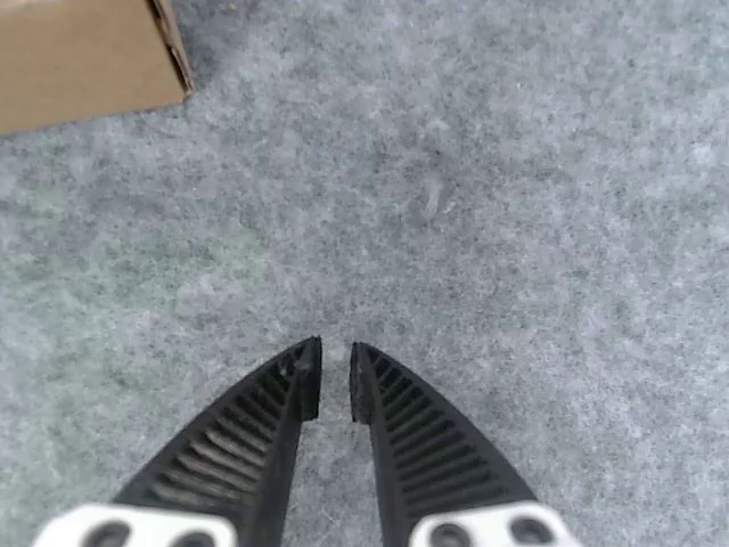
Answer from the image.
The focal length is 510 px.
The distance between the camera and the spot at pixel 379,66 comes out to 20.6 cm.
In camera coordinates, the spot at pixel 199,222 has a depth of 19.4 cm.
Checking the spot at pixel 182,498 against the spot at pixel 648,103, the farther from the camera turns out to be the spot at pixel 648,103.
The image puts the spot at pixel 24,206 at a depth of 18.5 cm.
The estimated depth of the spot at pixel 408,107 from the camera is 20.6 cm.
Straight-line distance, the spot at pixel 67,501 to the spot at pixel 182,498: 13.2 cm.
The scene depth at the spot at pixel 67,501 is 18.1 cm.
